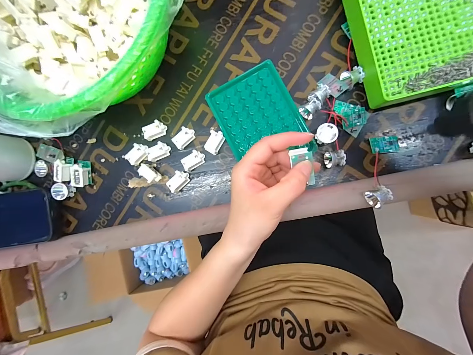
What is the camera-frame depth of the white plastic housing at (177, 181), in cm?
26.8
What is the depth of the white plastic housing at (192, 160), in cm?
26.6
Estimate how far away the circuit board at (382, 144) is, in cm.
23.7
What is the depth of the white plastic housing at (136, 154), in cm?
27.5
